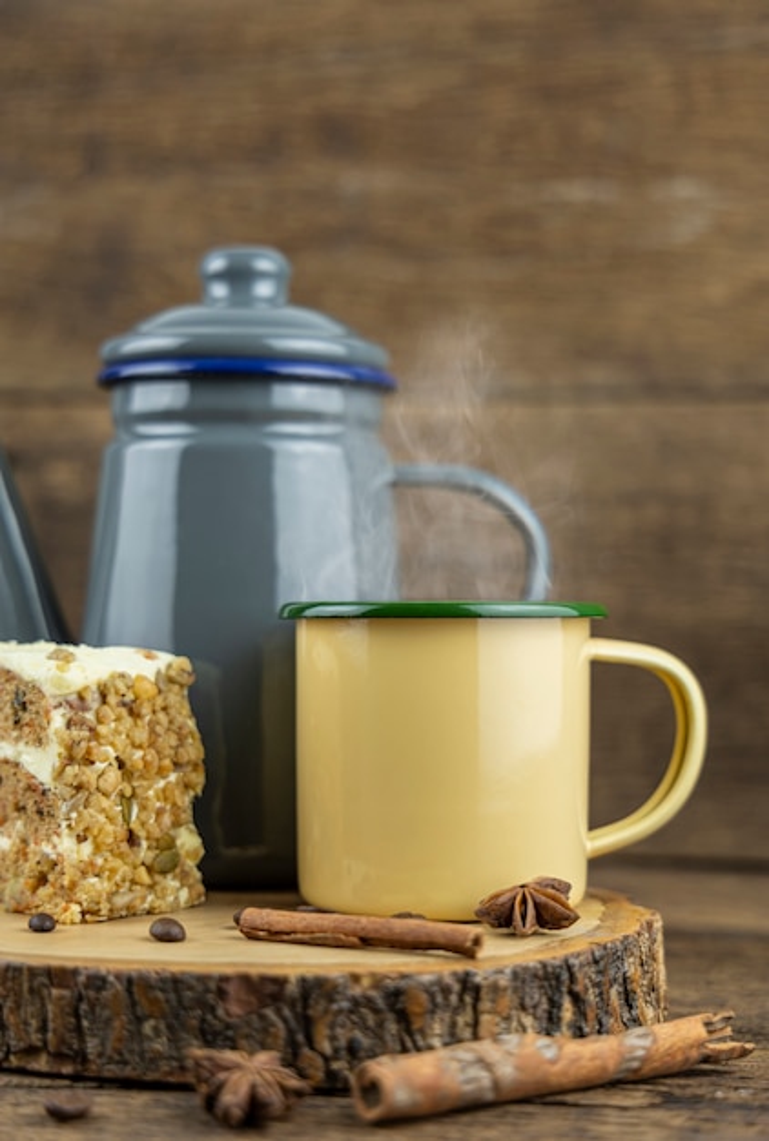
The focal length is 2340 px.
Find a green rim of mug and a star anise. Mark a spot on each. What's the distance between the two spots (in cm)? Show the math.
Green rim of mug: at (443, 611), depth ~ 64.5 cm
Star anise: at (245, 1085), depth ~ 56.6 cm
Difference across the image ~ 12.4 cm
Depth difference = 64.5 - 56.6 = 7.9 cm
Distance = sqrt(difference across the image**2 + depth difference**2) = sqrt(12.4**2 + 7.9**2) = 14.7 cm
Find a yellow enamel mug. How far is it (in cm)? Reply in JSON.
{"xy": [460, 751], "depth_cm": 64.6}
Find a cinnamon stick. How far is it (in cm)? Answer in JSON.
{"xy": [534, 1067], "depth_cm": 58.7}
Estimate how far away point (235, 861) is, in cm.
71.9
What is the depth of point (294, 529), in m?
0.725
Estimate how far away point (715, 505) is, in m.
0.927
